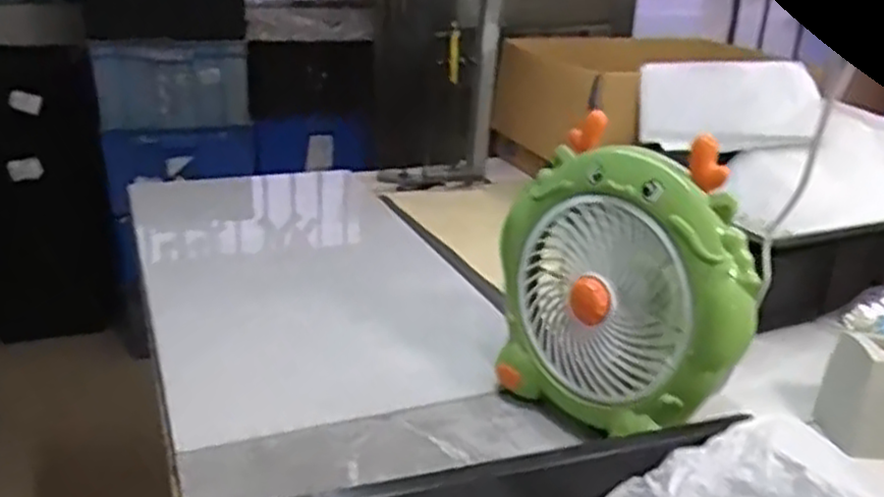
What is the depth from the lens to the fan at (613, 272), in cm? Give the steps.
Edge pixels: (598, 109), (600, 430)
Physical size across the view ~ 27.7 cm
Apparent size = sqrt((600 - 598)**2 + (430 - 109)**2) = 321 px
Focal length ~ 770 px
Distance = focal length * physical size / apparent size = 770 * 27.7 / 321 = 66.4 cm
